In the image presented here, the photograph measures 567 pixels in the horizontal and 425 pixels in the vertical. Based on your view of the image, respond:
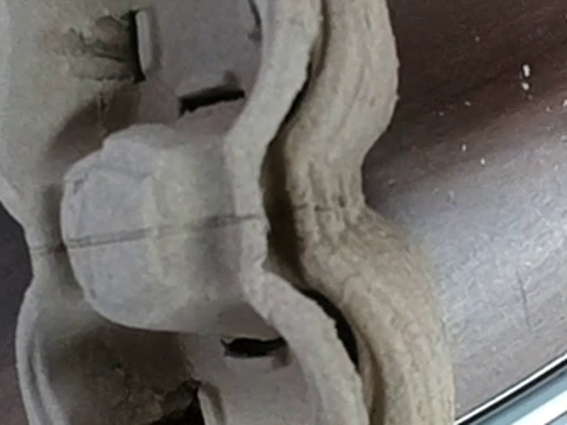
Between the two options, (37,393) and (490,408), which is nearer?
(37,393)

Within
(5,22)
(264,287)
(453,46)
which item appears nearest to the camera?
(264,287)

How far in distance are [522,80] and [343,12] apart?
15.5cm

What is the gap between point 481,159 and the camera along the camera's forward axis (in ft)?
0.762

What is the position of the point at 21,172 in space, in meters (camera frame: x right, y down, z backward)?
(-0.063, -0.009, -0.127)

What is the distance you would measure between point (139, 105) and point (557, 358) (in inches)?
8.41

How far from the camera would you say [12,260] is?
0.802 feet

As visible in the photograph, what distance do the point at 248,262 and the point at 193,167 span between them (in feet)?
0.070

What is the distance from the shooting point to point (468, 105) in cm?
23.0

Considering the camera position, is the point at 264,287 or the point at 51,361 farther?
the point at 51,361

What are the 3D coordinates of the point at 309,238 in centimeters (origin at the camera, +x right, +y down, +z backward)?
(0.5, 0.5, -11.2)

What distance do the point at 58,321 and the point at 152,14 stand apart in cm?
8.2

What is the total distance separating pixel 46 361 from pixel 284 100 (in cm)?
8.4

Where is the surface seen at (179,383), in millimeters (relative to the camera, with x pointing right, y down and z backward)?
(-28, 45, -144)

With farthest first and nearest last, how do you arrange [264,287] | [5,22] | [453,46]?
[453,46], [5,22], [264,287]

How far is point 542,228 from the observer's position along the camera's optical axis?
234 millimetres

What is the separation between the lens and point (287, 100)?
0.098 meters

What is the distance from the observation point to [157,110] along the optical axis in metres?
0.142

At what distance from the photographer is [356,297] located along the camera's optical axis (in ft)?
0.359

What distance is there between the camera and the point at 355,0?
0.107m

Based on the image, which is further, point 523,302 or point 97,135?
point 523,302

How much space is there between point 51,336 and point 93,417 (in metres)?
0.024

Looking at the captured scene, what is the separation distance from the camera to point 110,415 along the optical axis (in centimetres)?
13.7
